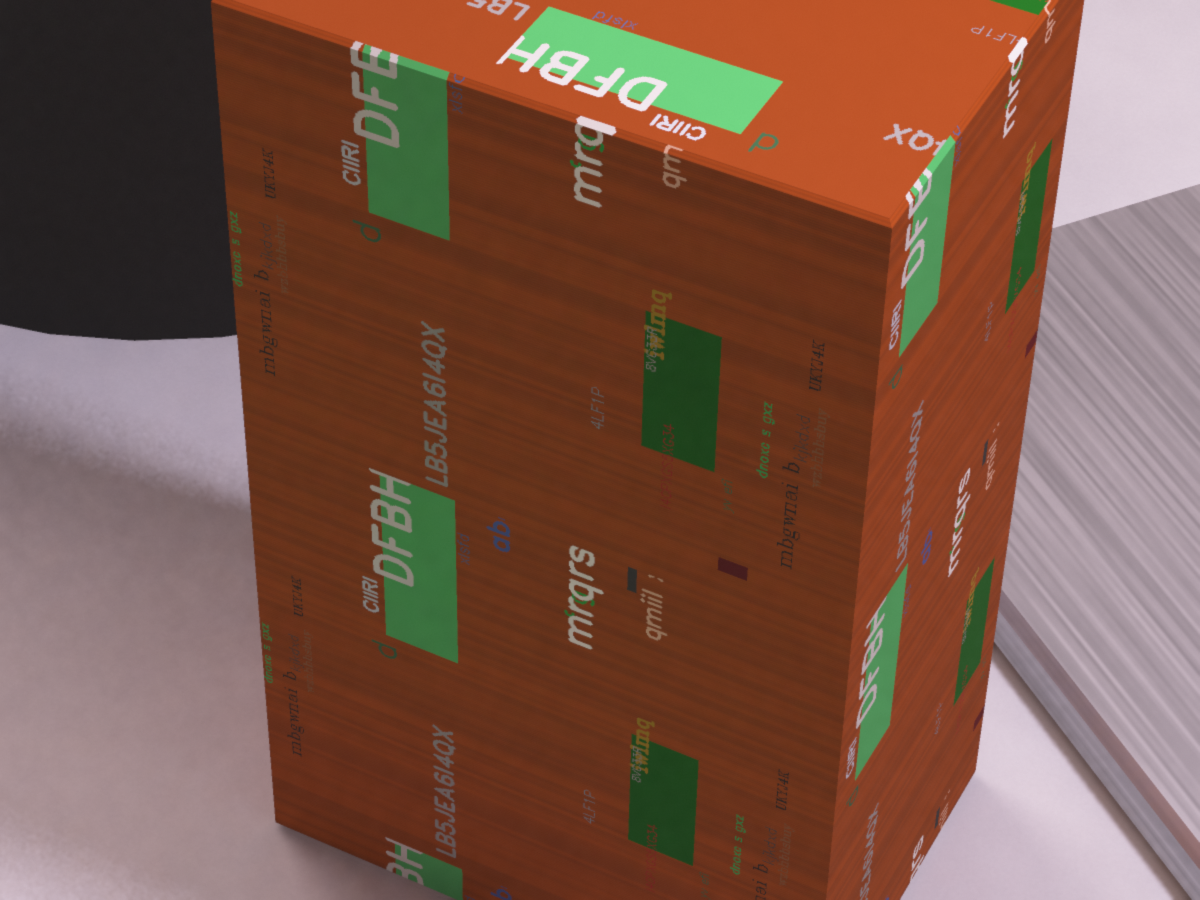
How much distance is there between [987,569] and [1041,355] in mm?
116

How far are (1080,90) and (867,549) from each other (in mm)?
285

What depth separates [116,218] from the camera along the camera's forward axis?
62.3cm

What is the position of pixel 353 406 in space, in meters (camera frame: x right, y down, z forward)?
(-0.036, -0.006, 0.478)

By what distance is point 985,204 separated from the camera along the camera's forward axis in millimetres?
444

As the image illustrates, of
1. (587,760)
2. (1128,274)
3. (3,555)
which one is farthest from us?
(1128,274)

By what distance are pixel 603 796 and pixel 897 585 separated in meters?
0.065

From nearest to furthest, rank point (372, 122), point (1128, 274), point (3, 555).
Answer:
1. point (372, 122)
2. point (3, 555)
3. point (1128, 274)

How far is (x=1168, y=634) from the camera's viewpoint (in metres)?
0.575

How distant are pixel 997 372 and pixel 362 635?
0.107m

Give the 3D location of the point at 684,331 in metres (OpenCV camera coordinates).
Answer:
(0.011, -0.016, 0.436)

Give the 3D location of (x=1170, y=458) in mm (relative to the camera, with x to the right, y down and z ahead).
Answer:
(105, 2, 608)

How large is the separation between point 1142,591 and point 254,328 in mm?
185

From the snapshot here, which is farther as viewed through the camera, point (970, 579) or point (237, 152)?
point (970, 579)

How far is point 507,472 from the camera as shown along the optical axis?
18.53 inches

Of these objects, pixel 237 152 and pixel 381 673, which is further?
pixel 381 673

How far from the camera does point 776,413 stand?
0.437 metres

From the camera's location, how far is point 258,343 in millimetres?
479

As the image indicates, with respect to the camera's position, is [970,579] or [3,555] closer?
[970,579]

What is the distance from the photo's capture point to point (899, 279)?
1.372 ft

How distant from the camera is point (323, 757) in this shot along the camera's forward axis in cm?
53.6

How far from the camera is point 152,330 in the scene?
644 millimetres

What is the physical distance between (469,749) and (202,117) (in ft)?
0.498
